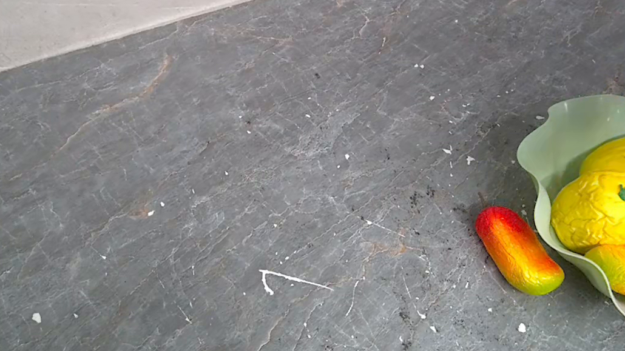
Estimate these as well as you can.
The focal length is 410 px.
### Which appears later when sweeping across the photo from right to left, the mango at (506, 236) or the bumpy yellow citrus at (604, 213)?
The mango

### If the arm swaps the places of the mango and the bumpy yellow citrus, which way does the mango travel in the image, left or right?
Right

